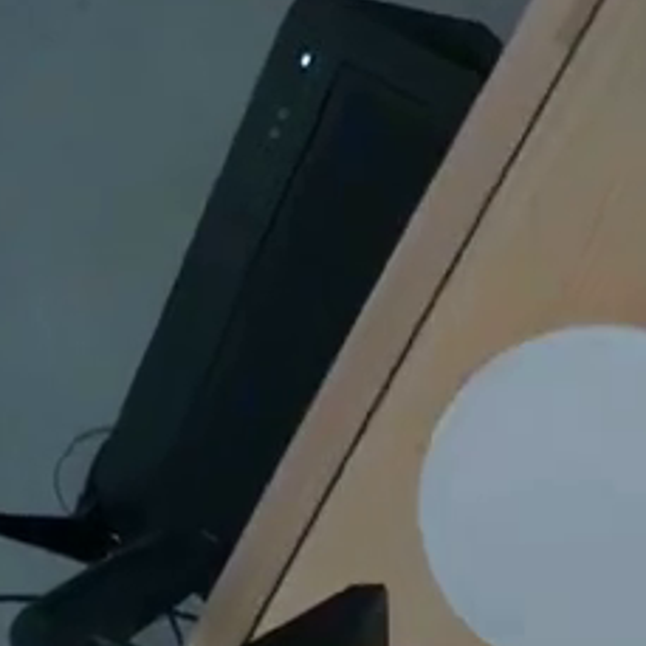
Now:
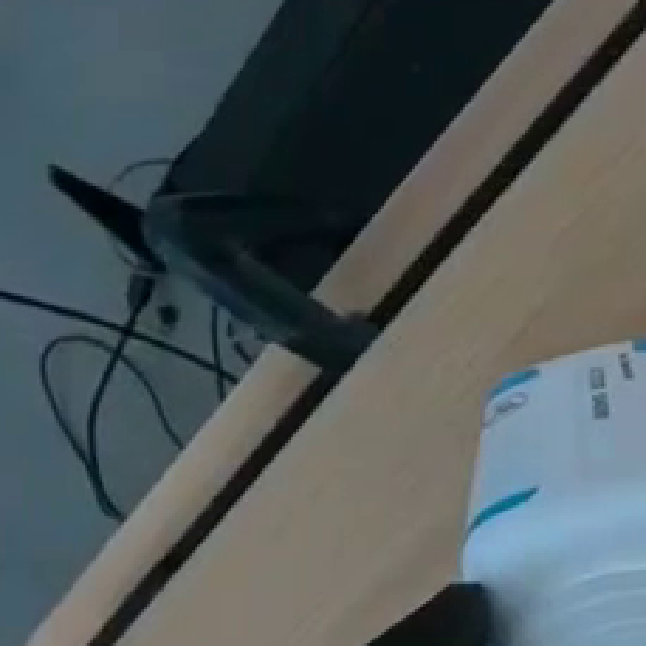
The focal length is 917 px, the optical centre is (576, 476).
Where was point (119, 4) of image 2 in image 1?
[32, 312]
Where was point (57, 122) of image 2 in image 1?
out of view
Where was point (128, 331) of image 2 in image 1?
hidden
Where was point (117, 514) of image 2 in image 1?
out of view
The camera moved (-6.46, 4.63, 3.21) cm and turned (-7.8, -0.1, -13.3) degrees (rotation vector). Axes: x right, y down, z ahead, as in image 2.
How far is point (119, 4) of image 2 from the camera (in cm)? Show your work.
Match in image 1: (32, 312)
Lens distortion: too large to triangulate
Depth by eye: about 108.8 cm
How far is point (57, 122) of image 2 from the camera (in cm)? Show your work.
Match in image 1: out of view, so can't triangulate
Depth by eye: about 113.9 cm
